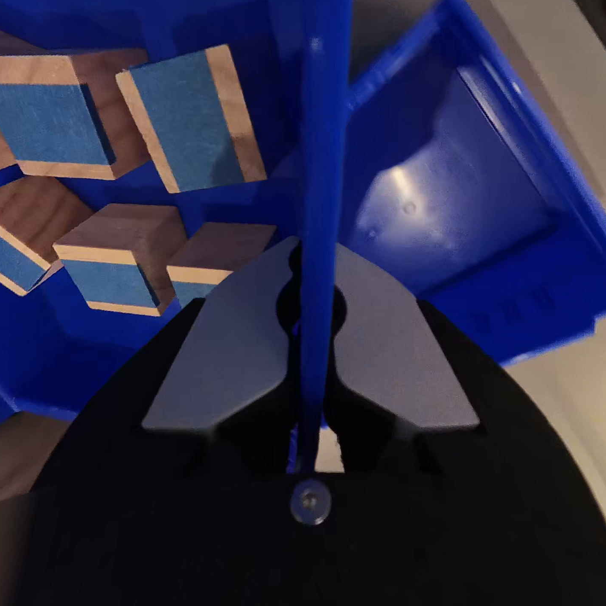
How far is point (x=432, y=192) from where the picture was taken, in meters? around 0.284m
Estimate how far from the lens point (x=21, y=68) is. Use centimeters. around 10.0cm
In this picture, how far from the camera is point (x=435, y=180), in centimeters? around 27.7cm
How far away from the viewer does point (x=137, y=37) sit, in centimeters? around 11.8cm
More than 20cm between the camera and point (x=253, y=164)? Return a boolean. false
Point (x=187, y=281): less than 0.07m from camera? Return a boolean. false
